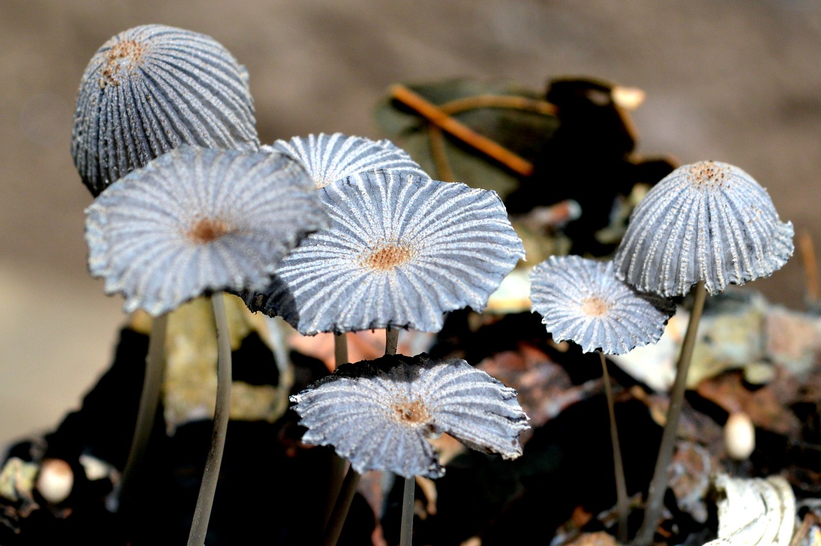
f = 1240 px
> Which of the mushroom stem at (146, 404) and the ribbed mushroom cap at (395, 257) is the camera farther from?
The mushroom stem.
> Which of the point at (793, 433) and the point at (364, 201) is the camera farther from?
The point at (793, 433).
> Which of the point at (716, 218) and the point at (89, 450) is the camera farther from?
The point at (89, 450).
